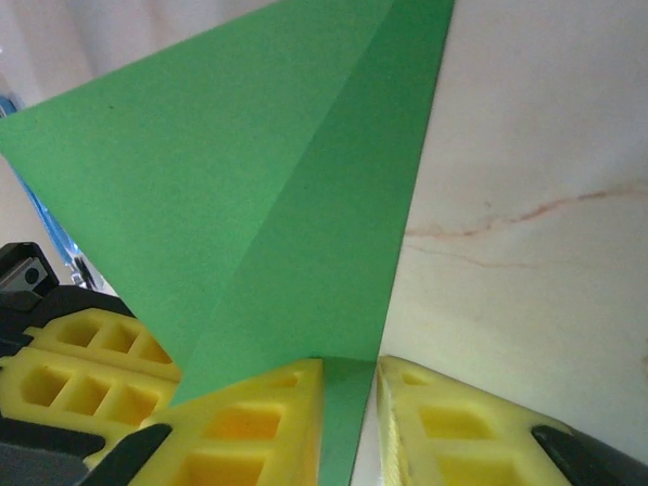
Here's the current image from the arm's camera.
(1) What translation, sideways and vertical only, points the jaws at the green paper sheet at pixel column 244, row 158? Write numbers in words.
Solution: two centimetres left, five centimetres up
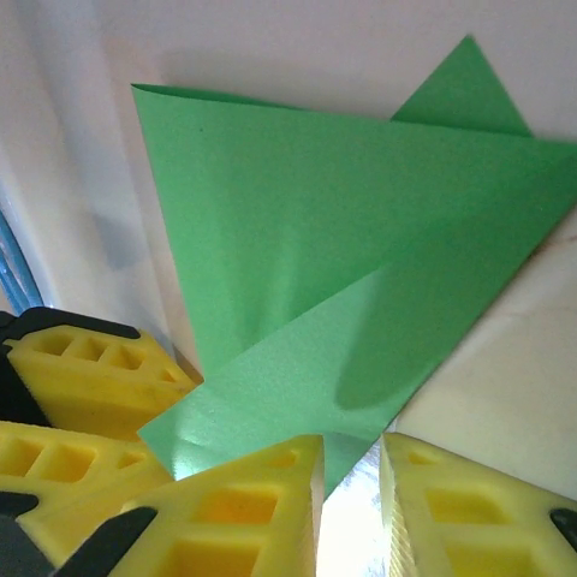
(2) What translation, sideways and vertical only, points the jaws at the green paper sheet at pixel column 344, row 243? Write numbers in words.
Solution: zero centimetres left, five centimetres up
